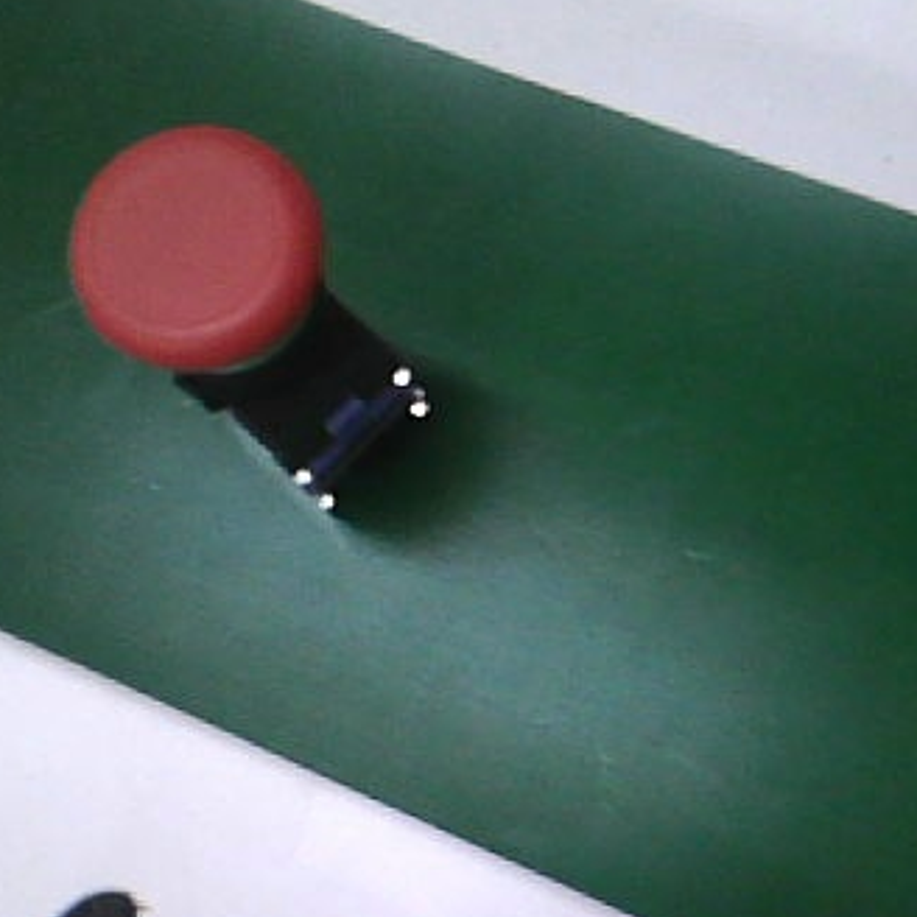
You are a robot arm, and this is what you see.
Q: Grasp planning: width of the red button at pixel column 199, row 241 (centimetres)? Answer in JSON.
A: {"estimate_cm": 3.4}
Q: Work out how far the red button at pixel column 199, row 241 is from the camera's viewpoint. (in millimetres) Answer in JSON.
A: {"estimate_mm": 188}
